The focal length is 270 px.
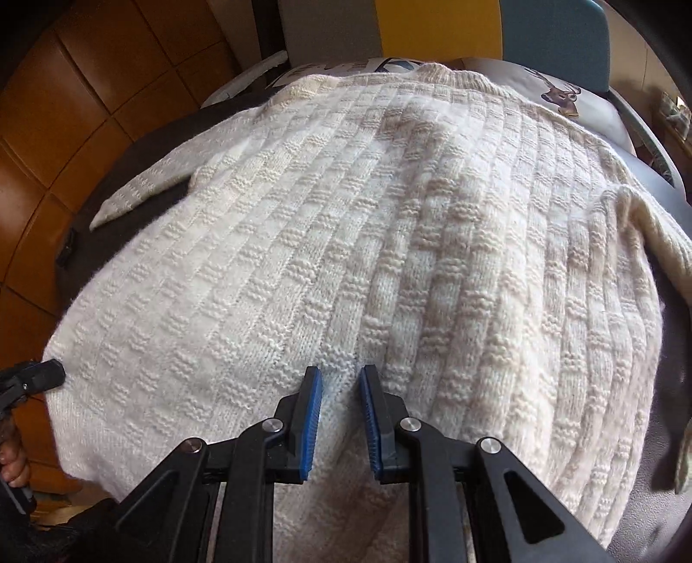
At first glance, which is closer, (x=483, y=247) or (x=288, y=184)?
(x=483, y=247)

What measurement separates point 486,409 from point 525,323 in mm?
46

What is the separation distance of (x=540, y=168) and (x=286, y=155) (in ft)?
0.702

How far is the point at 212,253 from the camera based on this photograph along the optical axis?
161 millimetres

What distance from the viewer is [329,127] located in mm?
207

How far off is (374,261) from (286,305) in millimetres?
52

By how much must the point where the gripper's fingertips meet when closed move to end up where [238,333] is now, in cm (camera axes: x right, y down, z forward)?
(-5.5, -2.0, 0.5)

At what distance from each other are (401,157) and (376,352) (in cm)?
14.0

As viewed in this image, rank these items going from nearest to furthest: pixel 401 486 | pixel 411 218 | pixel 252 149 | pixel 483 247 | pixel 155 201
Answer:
pixel 401 486 → pixel 483 247 → pixel 411 218 → pixel 252 149 → pixel 155 201

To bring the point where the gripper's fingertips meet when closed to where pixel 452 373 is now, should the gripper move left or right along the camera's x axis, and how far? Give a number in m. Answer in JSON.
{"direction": "right", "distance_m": 0.047}

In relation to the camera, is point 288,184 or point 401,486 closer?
point 401,486

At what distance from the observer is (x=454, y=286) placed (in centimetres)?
11.8

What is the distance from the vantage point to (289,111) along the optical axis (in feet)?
0.791

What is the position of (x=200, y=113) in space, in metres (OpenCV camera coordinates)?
(-0.333, -0.448, 0.445)

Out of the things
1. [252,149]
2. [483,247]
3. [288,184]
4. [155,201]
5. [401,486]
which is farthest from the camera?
[155,201]

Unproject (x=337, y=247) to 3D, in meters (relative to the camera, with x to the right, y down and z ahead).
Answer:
(-0.002, -0.031, 0.149)

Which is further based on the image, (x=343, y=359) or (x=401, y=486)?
(x=343, y=359)

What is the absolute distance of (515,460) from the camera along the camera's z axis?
0.054 meters

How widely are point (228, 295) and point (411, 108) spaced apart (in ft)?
0.748

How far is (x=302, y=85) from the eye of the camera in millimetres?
244

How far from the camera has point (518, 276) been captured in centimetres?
11.2

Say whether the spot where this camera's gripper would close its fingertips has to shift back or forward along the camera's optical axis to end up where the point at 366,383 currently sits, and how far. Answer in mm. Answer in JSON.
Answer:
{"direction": "back", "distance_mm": 26}

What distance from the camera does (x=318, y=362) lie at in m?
0.125

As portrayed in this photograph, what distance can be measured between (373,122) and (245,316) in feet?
0.652

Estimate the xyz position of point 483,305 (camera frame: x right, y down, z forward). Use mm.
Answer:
(64, 1, 107)

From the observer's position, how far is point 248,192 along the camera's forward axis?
0.185 metres

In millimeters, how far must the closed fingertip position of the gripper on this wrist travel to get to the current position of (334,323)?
26
